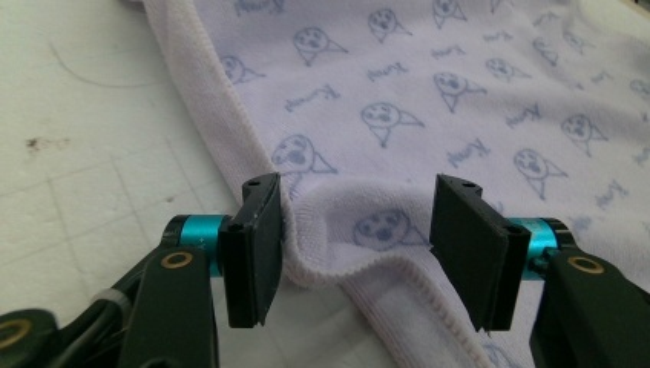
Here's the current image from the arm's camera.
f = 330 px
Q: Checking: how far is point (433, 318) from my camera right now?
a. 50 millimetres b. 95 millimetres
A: b
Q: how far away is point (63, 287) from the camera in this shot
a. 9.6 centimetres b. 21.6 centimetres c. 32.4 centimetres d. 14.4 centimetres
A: a
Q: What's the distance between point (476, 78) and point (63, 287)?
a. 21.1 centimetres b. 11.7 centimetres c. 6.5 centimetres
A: a
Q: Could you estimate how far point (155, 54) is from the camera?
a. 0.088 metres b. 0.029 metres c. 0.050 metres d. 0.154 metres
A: d
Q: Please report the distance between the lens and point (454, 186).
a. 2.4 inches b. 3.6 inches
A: b
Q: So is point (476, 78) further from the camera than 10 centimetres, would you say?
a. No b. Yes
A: b
